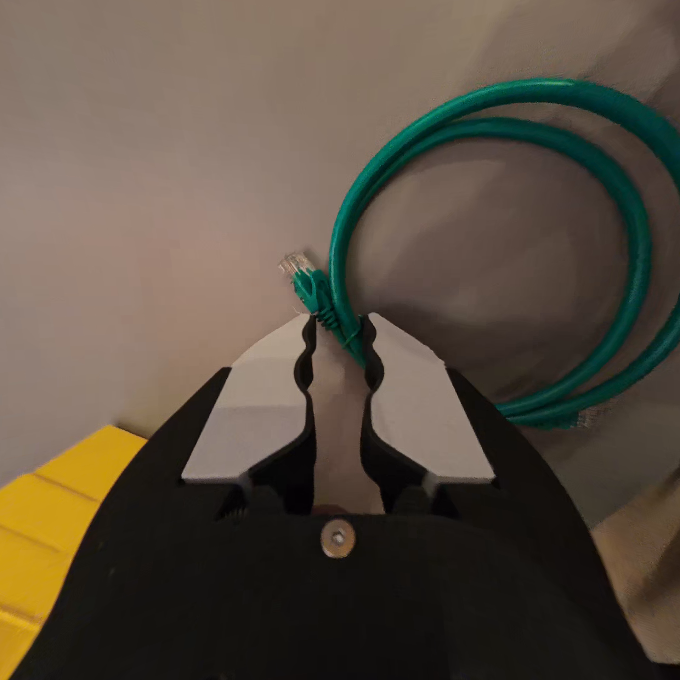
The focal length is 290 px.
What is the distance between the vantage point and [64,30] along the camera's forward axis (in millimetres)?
116

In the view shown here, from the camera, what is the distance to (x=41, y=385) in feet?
0.70

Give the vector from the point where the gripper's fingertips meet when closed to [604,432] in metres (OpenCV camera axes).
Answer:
(0.138, 0.059, 0.006)

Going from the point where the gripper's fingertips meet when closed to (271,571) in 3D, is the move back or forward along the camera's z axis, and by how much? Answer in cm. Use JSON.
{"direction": "back", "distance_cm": 9.8}

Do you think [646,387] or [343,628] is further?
[646,387]

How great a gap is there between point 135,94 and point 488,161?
0.15 meters

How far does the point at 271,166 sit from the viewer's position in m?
0.12

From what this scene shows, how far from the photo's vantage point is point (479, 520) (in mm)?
55

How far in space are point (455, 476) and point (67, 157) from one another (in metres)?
0.21

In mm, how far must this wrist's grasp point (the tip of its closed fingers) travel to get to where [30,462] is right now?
329

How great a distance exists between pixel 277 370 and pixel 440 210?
0.309ft

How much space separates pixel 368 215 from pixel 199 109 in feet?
0.27

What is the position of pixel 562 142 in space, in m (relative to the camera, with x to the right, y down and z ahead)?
(0.079, -0.070, 0.101)

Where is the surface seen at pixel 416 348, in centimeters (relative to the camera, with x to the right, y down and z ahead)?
(2.7, 0.3, 10.1)

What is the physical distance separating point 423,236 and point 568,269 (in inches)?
2.45

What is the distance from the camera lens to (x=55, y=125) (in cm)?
13.3

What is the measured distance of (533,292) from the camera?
0.13 m

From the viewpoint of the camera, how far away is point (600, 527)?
0.20m

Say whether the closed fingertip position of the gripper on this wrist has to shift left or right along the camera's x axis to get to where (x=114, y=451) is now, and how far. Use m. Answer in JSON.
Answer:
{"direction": "left", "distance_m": 0.155}

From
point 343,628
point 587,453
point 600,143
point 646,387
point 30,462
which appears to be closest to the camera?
point 343,628

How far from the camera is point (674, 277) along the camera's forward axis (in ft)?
0.38

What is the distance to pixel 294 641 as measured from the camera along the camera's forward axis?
0.04 meters

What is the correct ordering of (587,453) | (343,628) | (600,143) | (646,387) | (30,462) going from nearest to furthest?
1. (343,628)
2. (600,143)
3. (646,387)
4. (587,453)
5. (30,462)

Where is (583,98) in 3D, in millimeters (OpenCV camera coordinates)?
(79, -78, 93)

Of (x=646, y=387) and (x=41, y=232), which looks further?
(x=41, y=232)

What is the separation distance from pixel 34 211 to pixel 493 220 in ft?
0.76

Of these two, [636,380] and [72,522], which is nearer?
[636,380]
